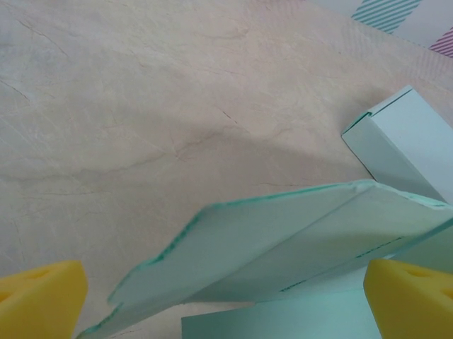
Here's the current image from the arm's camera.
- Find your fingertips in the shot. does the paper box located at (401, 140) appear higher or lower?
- In the shot, the paper box located at (401, 140) appears higher than the fingertips.
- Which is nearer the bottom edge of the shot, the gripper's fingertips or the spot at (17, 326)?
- The spot at (17, 326) is closer to the bottom edge than the gripper's fingertips.
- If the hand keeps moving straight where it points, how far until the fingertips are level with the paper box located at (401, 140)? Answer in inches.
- 7.2 in or so.
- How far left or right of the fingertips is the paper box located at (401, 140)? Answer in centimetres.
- Should be 17.3 cm to the right.
